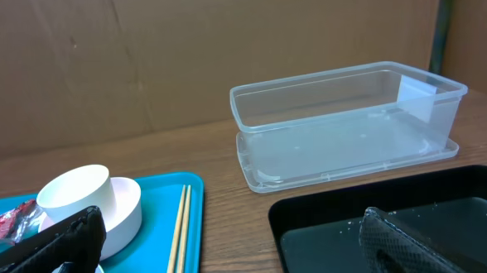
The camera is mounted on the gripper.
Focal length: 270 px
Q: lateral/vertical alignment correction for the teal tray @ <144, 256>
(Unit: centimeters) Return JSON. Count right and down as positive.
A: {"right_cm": -10, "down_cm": 20}
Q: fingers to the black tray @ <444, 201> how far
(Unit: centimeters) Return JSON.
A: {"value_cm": 35}
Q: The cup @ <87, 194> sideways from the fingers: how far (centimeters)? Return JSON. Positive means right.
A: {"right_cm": -16}
